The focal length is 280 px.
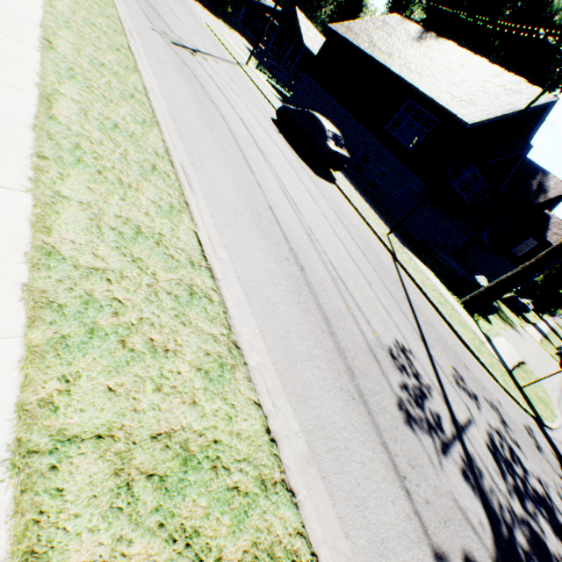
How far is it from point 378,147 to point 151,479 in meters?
21.6

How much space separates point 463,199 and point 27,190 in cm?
2431

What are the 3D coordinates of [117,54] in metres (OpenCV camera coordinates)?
(-4.18, -5.80, 7.18)

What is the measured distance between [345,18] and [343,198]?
7416 centimetres

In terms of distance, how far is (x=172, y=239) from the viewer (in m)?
3.91

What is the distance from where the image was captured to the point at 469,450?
17.1 feet

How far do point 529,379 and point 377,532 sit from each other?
12.3 metres

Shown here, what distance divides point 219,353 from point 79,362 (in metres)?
1.30

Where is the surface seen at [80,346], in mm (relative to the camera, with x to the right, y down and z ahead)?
(-1683, 549, 2357)

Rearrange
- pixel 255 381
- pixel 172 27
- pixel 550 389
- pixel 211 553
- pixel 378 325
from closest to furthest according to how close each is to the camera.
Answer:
pixel 211 553 → pixel 255 381 → pixel 378 325 → pixel 550 389 → pixel 172 27

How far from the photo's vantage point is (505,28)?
30703 mm

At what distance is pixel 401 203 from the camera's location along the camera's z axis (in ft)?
65.2

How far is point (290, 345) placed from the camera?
13.5 ft

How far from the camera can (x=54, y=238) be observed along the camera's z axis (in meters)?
2.85

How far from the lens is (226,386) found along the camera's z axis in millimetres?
2934

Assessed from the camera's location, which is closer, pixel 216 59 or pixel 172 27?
pixel 172 27

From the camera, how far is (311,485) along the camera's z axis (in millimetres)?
2928

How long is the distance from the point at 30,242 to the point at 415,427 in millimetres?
5771

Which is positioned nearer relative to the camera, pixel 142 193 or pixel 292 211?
pixel 142 193

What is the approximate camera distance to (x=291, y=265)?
5.73 metres

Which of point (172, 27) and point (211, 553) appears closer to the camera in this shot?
point (211, 553)

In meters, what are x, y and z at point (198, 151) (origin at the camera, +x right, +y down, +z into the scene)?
(-1.94, -3.04, 6.59)

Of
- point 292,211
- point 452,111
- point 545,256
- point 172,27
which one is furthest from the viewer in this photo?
point 452,111
